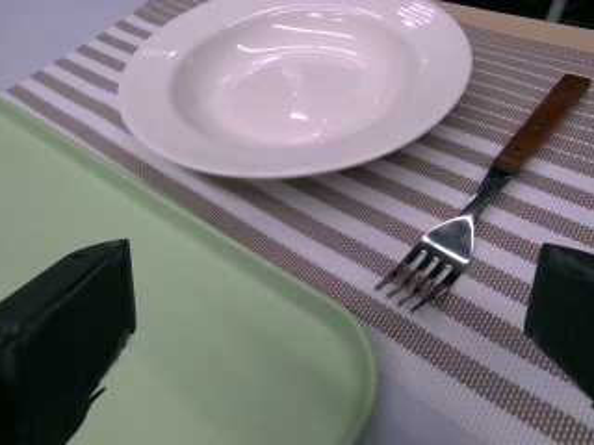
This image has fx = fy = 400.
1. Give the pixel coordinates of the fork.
477,199
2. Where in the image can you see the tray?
175,325
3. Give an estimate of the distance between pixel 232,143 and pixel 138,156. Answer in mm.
70 millimetres or so.
